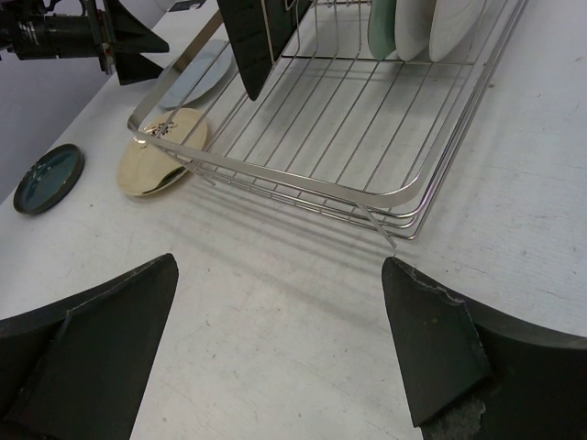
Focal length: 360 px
Please state how far the green plate at column 382, row 17 has to travel left/right, up/down and forward/back, in directions relative to the camera, to get to the dish rack at column 349, row 137. Measure in centimeters. Positive means right and down and forward. Format: JSON
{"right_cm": -1.7, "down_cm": 8.9, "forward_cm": 7.4}
Does the white plate at column 455, row 16 appear to the left or to the right of the dish rack at column 349, row 137 in the frame? Format: JSON
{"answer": "right"}
Assess: does a 50 cm forward motion of the gripper leave the fingertips short of the white plate at column 455, row 16? Format: JSON
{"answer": false}
